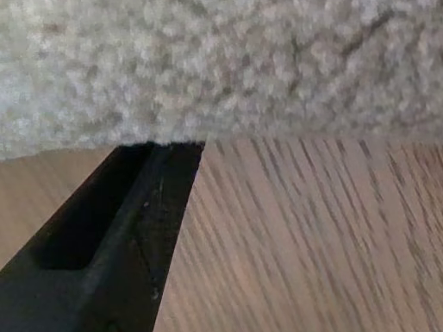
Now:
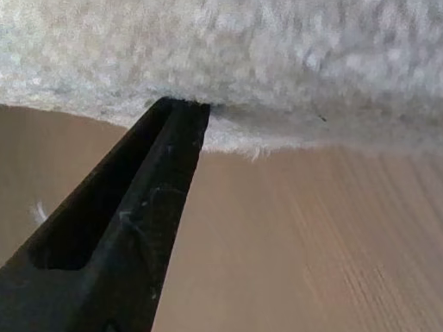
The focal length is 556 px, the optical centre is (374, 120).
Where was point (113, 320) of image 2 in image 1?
on the gripper
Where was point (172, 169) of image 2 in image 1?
on the gripper
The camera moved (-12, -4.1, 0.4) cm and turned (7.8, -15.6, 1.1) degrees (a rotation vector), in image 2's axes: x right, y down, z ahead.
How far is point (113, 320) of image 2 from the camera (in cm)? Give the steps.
Match in image 1: it moves with the camera, so can't triangulate
Estimated depth: about 7.2 cm
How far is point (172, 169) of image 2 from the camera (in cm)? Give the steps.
Match in image 1: it moves with the camera, so can't triangulate
Estimated depth: about 9.4 cm
